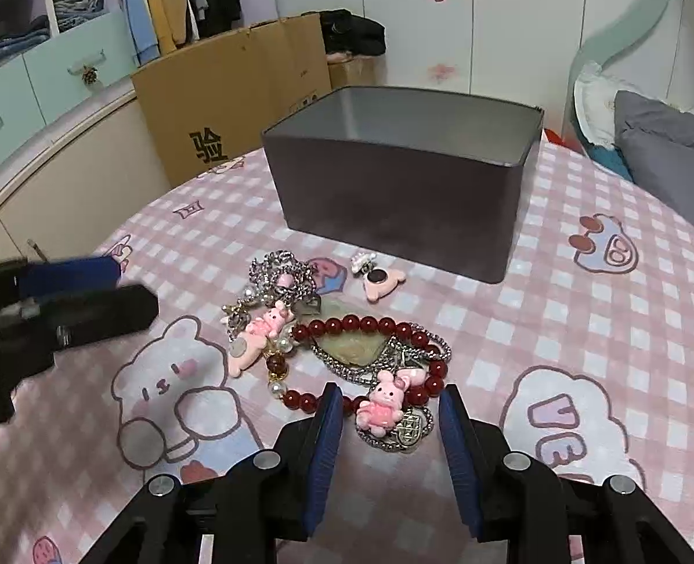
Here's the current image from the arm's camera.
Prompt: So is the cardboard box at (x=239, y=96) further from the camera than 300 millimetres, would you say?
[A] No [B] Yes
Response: [B]

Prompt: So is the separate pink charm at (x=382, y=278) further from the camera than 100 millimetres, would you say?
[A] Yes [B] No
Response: [A]

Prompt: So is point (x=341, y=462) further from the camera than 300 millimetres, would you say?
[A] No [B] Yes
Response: [A]

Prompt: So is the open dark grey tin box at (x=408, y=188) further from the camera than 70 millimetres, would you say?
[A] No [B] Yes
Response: [B]

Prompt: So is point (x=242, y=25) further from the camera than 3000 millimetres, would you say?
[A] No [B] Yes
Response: [A]

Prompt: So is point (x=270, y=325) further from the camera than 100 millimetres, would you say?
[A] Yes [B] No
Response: [A]

